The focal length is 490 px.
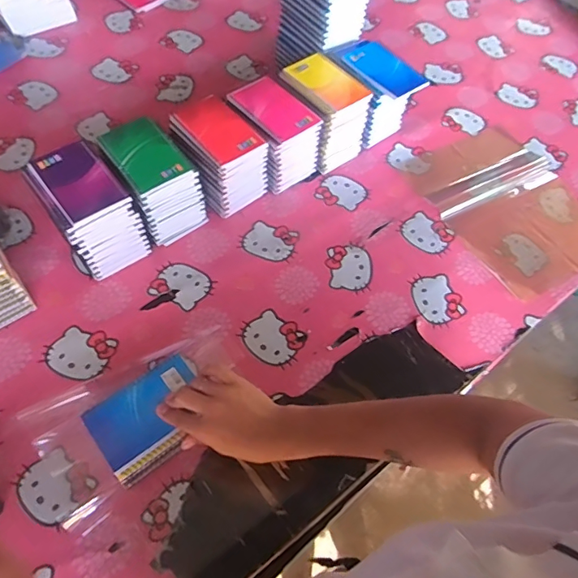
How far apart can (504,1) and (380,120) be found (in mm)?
705

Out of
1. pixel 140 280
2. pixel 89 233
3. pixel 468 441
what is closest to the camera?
pixel 468 441

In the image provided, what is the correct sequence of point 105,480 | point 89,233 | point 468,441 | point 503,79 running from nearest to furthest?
point 468,441, point 105,480, point 89,233, point 503,79

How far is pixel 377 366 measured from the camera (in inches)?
26.94

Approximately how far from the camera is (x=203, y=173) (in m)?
0.75

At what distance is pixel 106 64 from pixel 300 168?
0.49m

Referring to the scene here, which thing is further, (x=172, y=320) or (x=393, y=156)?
(x=393, y=156)

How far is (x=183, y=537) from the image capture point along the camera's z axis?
21.94 inches

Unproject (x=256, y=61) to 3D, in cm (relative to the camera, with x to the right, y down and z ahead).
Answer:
(-6.9, -47.9, 102.9)

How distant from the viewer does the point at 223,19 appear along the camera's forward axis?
1096mm

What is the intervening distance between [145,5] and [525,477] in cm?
118.6

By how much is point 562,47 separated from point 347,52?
2.077 feet

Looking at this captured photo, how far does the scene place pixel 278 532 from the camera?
1.869ft

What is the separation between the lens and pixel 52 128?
2.899 feet

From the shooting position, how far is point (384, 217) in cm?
82.5

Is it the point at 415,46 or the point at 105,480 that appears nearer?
the point at 105,480

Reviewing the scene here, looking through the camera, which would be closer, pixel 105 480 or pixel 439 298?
pixel 105 480

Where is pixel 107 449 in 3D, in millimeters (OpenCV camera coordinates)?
(-203, 180, 548)

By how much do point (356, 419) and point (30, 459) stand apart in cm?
39.6

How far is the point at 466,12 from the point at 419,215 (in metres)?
0.70

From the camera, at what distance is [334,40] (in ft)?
2.80

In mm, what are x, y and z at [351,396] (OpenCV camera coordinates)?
(84, 144, 652)

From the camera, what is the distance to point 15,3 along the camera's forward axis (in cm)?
95.7
